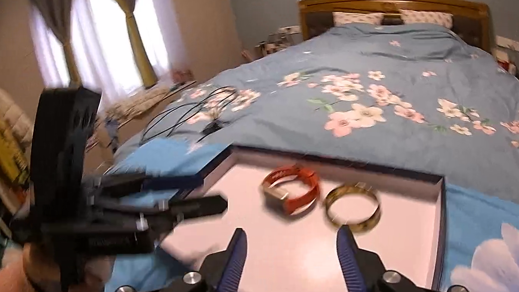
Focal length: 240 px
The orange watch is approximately 7 cm in width.
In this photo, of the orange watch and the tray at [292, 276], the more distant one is the orange watch.
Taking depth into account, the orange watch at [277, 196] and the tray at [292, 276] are 9 cm apart.
